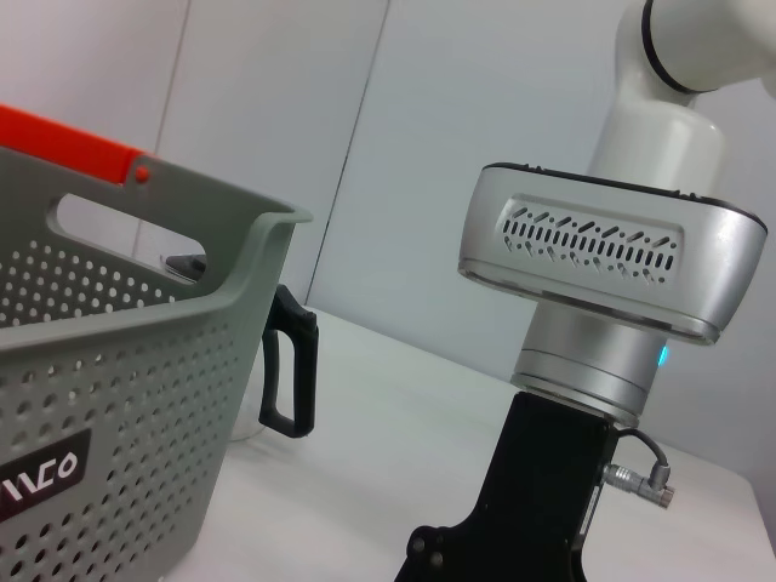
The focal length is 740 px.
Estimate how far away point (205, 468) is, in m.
0.36
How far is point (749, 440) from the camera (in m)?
0.82
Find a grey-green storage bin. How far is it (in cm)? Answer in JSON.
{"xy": [127, 358], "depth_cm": 26.3}
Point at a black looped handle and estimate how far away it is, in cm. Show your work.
Position in the image: (289, 318)
Opposite edges: (285, 434), (292, 296)
Apparent size = √((292 - 285)² + (434 - 296)²) = 138 px
Physical size ≈ 9.9 cm
Distance from the camera = focal length · physical size / apparent size = 740 · 9.9 / 138 = 53.1 cm
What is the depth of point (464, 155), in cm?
89.9
